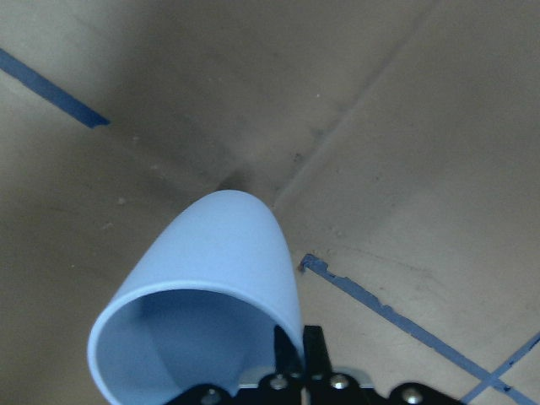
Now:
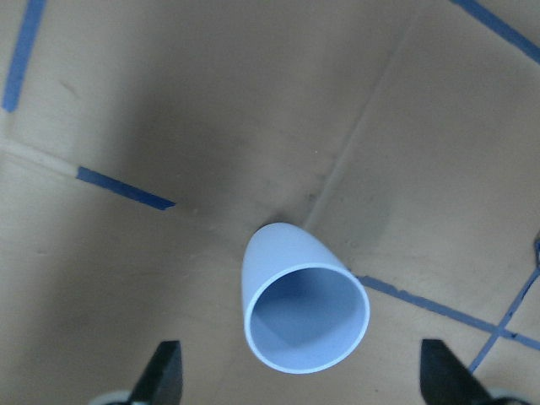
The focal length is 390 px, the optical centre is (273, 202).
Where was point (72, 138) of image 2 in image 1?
out of view
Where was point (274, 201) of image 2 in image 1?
[247, 150]
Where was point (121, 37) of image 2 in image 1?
out of view
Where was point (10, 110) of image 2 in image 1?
out of view
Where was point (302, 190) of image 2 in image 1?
[287, 144]
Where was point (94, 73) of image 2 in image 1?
out of view
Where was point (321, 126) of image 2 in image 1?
[333, 60]
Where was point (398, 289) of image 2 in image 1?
[382, 303]
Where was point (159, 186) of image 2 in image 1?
[90, 91]
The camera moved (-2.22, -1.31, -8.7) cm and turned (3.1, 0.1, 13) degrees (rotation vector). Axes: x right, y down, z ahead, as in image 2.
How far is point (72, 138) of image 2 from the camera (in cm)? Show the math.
In image 1: out of view, so can't triangulate
Depth ≈ 28.2 cm
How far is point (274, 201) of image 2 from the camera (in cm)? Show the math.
In image 1: (247, 150)
Lens distortion: small
Without the rotation = (247, 150) rotated by (-3.1, -0.1, -13) degrees = (238, 178)
Parallax in x = 238 - 274 = -36 px
Pixels from centre = 238 - 273 = -35 px
Depth = (focal length · move right - pixels from centre · move ahead) / parallax = (390 · (-2.22) - (-35) · (-8.7)) / (-36) = (-865.8 - 304.5) / (-36) = -1170.3 / (-36) = 32.5 cm
